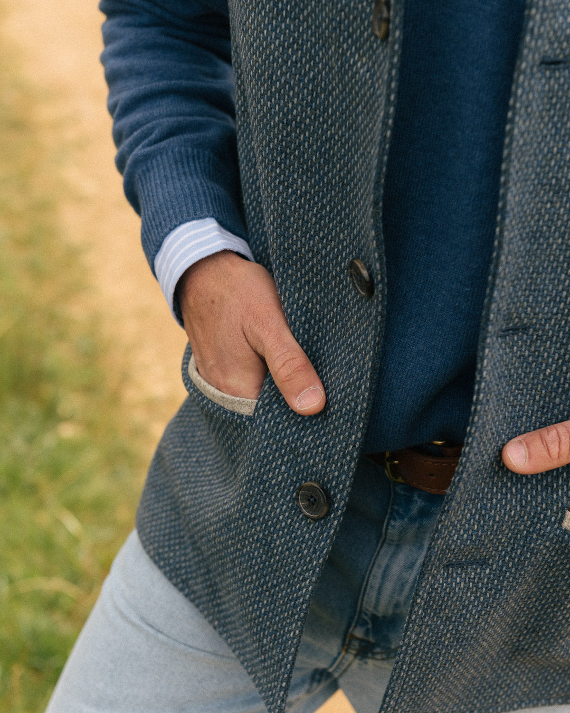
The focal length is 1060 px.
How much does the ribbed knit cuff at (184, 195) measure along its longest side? 0.094 m
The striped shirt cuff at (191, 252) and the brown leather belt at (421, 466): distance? 0.280 m
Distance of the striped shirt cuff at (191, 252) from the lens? 0.960 m
